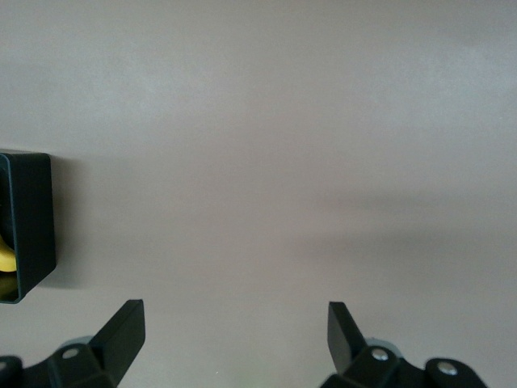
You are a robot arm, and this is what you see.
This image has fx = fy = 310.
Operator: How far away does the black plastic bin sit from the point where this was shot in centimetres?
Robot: 48.9
